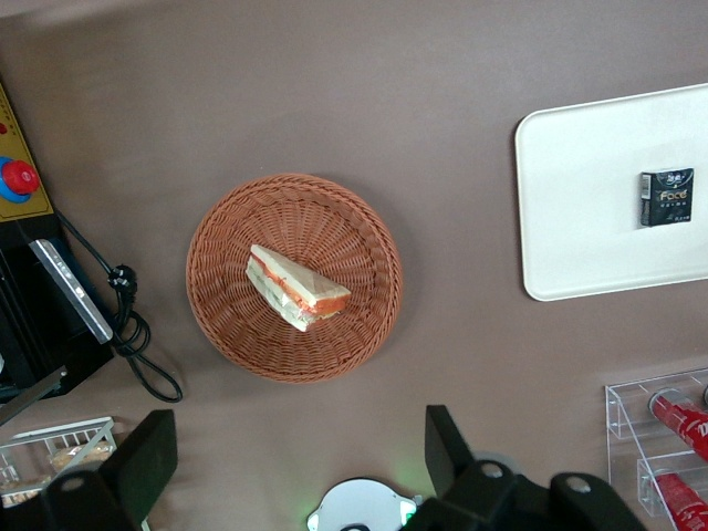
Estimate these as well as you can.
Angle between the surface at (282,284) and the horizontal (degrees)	43
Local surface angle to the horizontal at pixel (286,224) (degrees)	4
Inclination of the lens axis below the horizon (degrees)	76
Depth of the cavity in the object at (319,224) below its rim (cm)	4
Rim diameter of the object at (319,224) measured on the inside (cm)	27
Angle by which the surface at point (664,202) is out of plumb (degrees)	87
